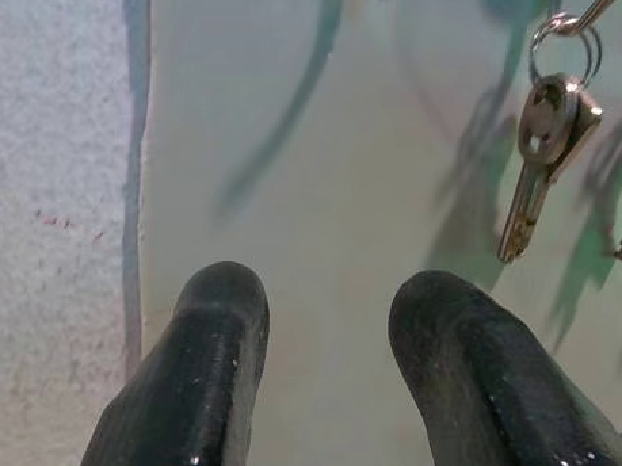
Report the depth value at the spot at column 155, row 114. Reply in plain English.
The depth is 12.6cm.
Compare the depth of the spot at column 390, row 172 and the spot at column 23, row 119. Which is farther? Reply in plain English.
The spot at column 390, row 172 is deeper.
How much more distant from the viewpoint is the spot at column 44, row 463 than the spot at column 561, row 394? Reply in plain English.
It's 7.3cm deeper.
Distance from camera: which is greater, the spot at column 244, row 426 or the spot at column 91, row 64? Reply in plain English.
The spot at column 91, row 64 is farther.
